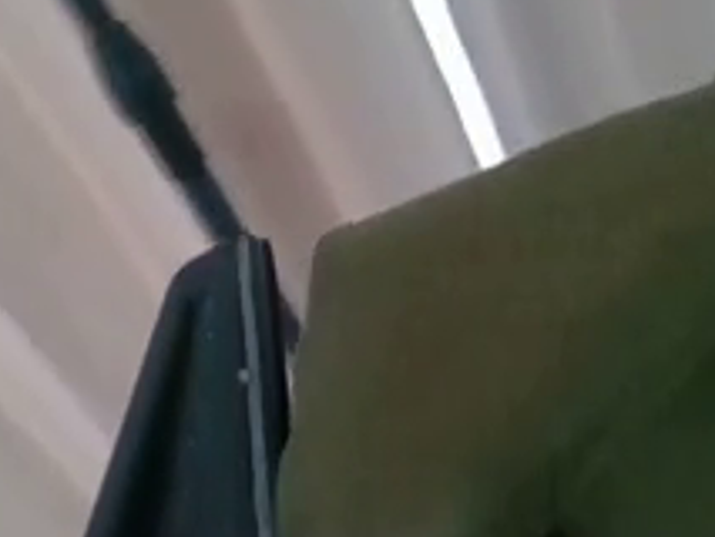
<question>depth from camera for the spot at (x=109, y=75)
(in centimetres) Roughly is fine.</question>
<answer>That's 56 centimetres.</answer>
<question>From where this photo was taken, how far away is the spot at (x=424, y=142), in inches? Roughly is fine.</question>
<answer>Close to 33 inches.</answer>
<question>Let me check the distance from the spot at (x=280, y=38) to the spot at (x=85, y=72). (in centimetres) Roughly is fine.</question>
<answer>Around 14 centimetres.</answer>
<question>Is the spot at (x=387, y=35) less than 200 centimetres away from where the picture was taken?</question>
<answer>yes</answer>
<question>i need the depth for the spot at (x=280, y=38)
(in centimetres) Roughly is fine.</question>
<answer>Close to 78 centimetres.</answer>
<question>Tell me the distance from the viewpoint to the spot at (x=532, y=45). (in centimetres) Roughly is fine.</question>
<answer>Maybe 77 centimetres.</answer>
